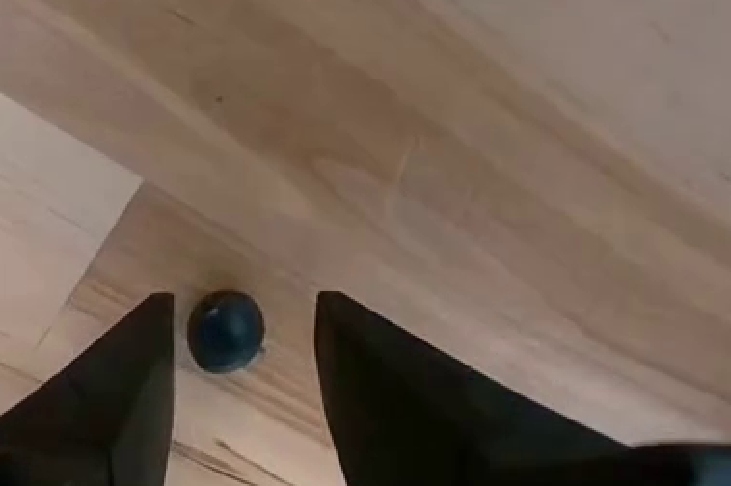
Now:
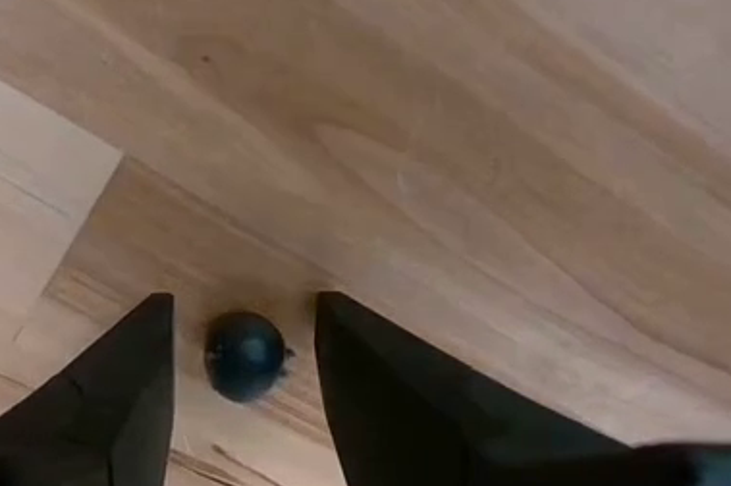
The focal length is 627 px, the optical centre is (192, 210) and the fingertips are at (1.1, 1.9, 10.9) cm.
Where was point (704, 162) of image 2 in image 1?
[654, 196]
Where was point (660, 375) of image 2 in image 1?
[617, 379]
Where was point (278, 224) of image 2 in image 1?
[278, 242]
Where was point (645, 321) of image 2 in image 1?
[603, 332]
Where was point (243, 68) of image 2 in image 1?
[253, 108]
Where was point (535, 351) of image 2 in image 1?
[505, 355]
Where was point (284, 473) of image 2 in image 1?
[280, 465]
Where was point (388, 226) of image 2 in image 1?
[375, 246]
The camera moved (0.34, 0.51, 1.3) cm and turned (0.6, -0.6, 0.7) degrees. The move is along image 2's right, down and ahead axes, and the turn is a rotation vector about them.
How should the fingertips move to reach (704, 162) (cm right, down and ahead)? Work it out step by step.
In image 1: (654, 196)
Lens distortion: small
With the camera's turn undone = (654, 196) rotated by (-0.6, 0.6, -0.7) degrees = (664, 197)
Parallax in x = 664 - 704 = -40 px
Pixels from centre = 664 - 192 = 472 px
Depth = (focal length * move right - pixels from centre * move ahead) / parallax = (627 * 0.34 - 472 * 1.3) / (-40) = (213.18 - 613.6) / (-40) = -400.42 / (-40) = 10.0 cm
Right of the camera = (x - centre x) * depth / focal length = (704 - 192) * 10.0 / 627 = 8.2 cm
Down from the camera = (y - centre y) * depth / focal length = (162 - 210) * 10.0 / 627 = -0.8 cm
From the fingertips = (right, down, depth) - fingertips = (8.2, -0.8, 10.0) - (1.1, 1.9, 10.9) = (7.1, -2.7, -0.9) cm
Would the fingertips close on that exact spot? no
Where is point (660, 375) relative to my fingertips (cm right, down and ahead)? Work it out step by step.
In image 1: (617, 379)
Lens distortion: small
With the camera's turn undone = (617, 379) rotated by (-0.6, 0.6, -0.7) degrees = (630, 382)
Parallax in x = 630 - 660 = -30 px
Pixels from centre = 630 - 192 = 438 px
Depth = (focal length * move right - pixels from centre * move ahead) / parallax = (627 * 0.34 - 438 * 1.3) / (-30) = (213.18 - 569.4) / (-30) = -356.22 / (-30) = 11.9 cm
Right of the camera = (x - centre x) * depth / focal length = (660 - 192) * 11.9 / 627 = 8.9 cm
Down from the camera = (y - centre y) * depth / focal length = (375 - 210) * 11.9 / 627 = 3.1 cm
From the fingertips = (right, down, depth) - fingertips = (8.9, 3.1, 11.9) - (1.1, 1.9, 10.9) = (7.8, 1.2, 1.0) cm
Would the fingertips close on that exact spot? no
